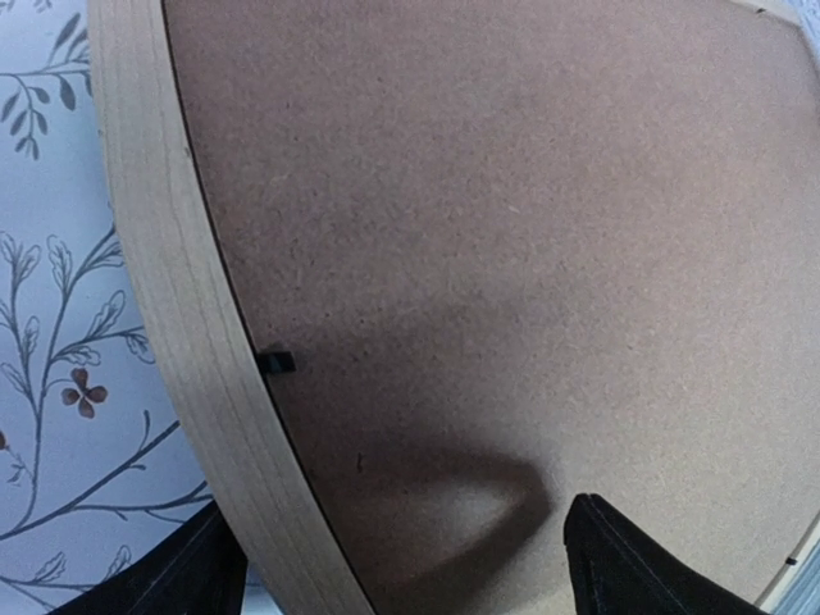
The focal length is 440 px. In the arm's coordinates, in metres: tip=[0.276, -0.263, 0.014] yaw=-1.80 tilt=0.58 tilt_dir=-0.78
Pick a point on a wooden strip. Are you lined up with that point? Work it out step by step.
Wooden strip: at (200, 345)
Going straight down, the gripper lands at: (406, 521)
Error right in the image ≈ -0.042 m
Error up in the image ≈ 0.043 m
Image right, in the arm's axes = (cos(yaw), sin(yaw)) = (cos(-1.80), sin(-1.80)) = (-0.227, -0.974)
Image up, in the arm's axes = (-sin(yaw), cos(yaw)) = (0.974, -0.227)
Move = error right × image right + error up × image up = -0.042 × (-0.227, -0.974) + 0.043 × (0.974, -0.227) = (0.051, 0.031) m
Target = tip + move = (0.276, -0.263) + (0.051, 0.031) = (0.327, -0.232) m
Length of the move = √(0.051² + 0.031²) = 0.060 m
Lined up (within 0.02 m)? 0.060 ≥ 0.02, so no
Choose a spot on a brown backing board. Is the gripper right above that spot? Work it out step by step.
Brown backing board: at (519, 224)
Going straight down, the gripper lands at: (406, 521)
Error right in the image ≈ 0.028 m
Error up in the image ≈ 0.070 m
Image right, in the arm's axes = (cos(yaw), sin(yaw)) = (cos(-1.80), sin(-1.80)) = (-0.227, -0.974)
Image up, in the arm's axes = (-sin(yaw), cos(yaw)) = (0.974, -0.227)
Move = error right × image right + error up × image up = 0.028 × (-0.227, -0.974) + 0.070 × (0.974, -0.227) = (0.062, -0.043) m
Target = tip + move = (0.276, -0.263) + (0.062, -0.043) = (0.338, -0.306) m
Length of the move = √(0.062² + (-0.043)²) = 0.075 m
Lined up (within 0.02 m)? 0.075 ≥ 0.02, so no
